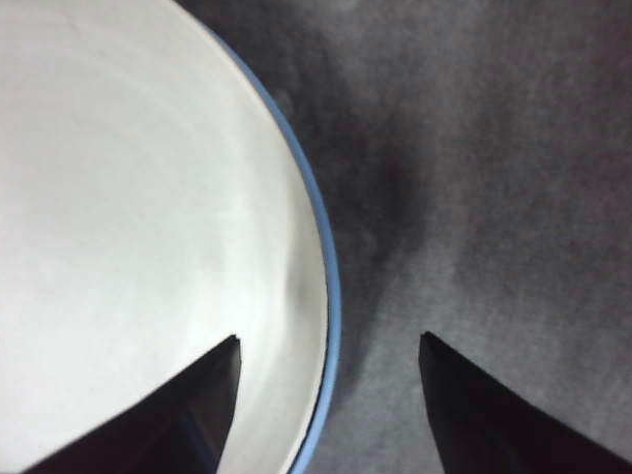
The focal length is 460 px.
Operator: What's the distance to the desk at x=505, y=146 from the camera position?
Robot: 13.9 centimeters
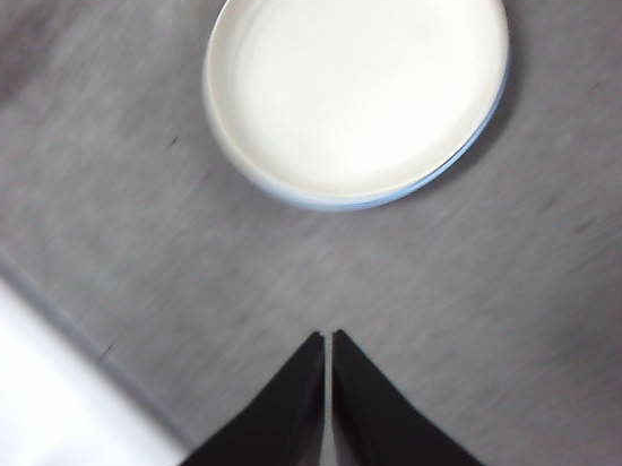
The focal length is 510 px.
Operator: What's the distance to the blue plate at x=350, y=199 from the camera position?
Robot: 32.9 centimeters
